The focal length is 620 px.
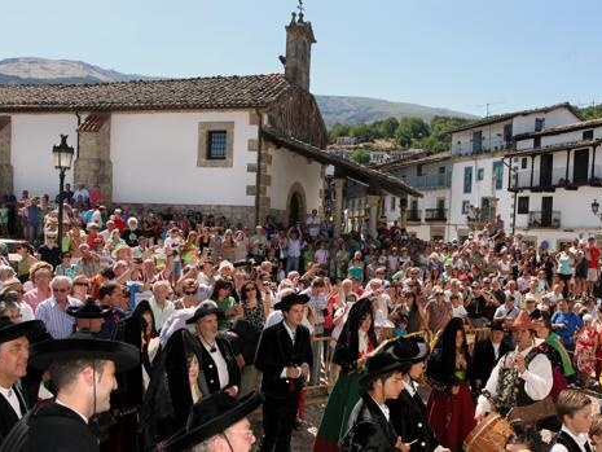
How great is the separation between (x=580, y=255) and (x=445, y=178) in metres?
30.7

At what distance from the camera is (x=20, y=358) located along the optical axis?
3.92 meters

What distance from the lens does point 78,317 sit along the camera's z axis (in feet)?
18.7

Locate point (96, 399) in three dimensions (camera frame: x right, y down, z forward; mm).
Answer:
(-1008, 857, 3102)

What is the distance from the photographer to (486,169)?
149 feet

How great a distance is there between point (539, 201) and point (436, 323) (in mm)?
33793

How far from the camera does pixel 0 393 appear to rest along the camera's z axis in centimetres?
382

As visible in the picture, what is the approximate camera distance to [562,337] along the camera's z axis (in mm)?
10679

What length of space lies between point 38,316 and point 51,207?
12.1 meters

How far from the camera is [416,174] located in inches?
2090

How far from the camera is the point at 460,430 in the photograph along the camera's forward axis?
20.3 feet

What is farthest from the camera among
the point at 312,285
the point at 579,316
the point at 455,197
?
the point at 455,197

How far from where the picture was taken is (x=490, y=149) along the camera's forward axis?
45156 mm

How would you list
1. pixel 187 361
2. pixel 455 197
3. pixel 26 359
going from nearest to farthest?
pixel 26 359
pixel 187 361
pixel 455 197

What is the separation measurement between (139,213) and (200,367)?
51.5 ft

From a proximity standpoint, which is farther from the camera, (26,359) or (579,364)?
(579,364)

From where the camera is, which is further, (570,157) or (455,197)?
(455,197)

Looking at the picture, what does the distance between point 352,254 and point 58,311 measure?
12229mm

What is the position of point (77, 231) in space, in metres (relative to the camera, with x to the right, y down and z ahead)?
(-4.71, 0.11, 13.25)

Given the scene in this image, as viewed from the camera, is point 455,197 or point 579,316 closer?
point 579,316

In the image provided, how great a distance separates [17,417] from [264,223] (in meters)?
15.6

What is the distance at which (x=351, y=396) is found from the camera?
5670mm

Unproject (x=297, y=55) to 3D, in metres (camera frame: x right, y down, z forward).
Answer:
(-0.13, -6.02, 21.73)
